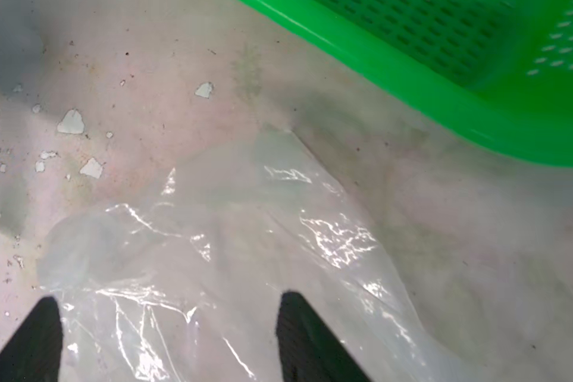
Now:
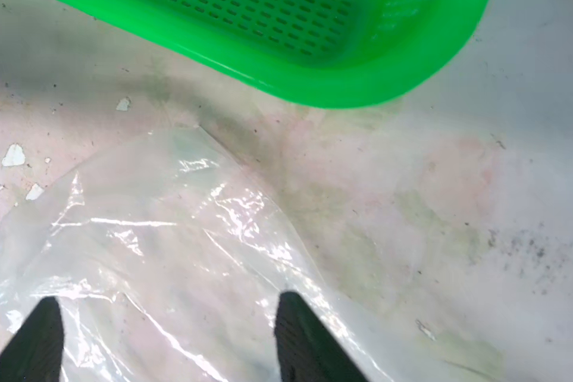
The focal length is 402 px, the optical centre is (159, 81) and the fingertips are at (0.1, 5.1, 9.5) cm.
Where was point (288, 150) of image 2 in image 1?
[394, 178]
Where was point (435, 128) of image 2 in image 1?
out of view
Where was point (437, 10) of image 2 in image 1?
out of view
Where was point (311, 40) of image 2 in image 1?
[442, 59]
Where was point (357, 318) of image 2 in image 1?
out of view
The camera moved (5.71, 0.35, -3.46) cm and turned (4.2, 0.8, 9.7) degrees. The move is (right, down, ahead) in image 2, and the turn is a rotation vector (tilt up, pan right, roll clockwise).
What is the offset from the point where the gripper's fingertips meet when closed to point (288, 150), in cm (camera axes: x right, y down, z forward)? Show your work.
Match in image 1: (394, 178)
Lens distortion: small
With the camera's turn undone = (394, 178) rotated by (-4.2, -0.8, -9.7) degrees = (406, 167)
Disparity in x = 406 - 288 = 118 px
Pixels from centre = 406 - 159 = 247 px
Depth = (focal length × move right - pixels from centre × move ahead) / disparity = (402 × 5.71 - 247 × (-3.46)) / 118 = (2295.42 - (-854.62)) / 118 = 3150.04 / 118 = 26.7 cm
Right of the camera ≈ 8.6 cm
Down from the camera ≈ 4.3 cm
From the fingertips = (right, down, depth) - fingertips = (8.6, 4.3, 26.7) - (0.1, 5.1, 9.5) = (8.5, -0.8, 17.2) cm
If I closed now, would that point be between the fingertips? no
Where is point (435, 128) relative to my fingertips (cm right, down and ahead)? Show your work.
Match in image 1: out of view, so can't triangulate
Depth by eye ≈ 24.6 cm
Right of the camera ≈ 16.9 cm
Down from the camera ≈ 2.7 cm
From the fingertips = (right, down, depth) - fingertips = (16.9, 2.7, 24.6) - (0.1, 5.1, 9.5) = (16.8, -2.4, 15.1) cm
If I closed now, would that point be between the fingertips? no
